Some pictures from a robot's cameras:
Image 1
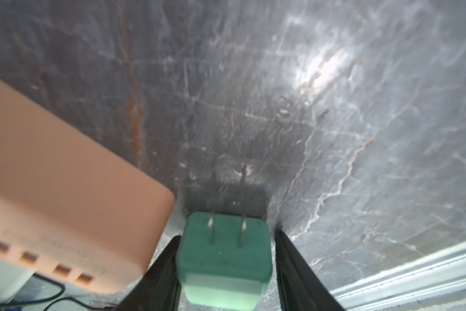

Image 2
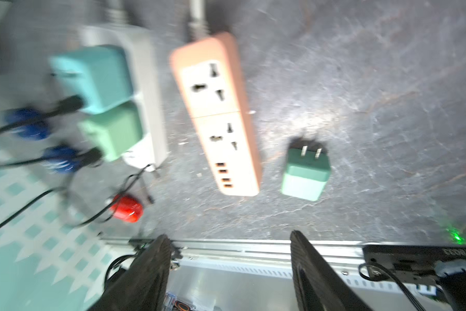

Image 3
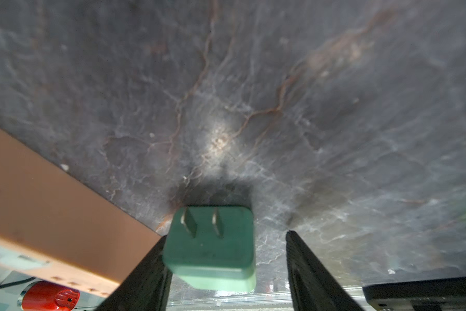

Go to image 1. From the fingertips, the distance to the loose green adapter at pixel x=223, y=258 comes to 2.3 centimeters.
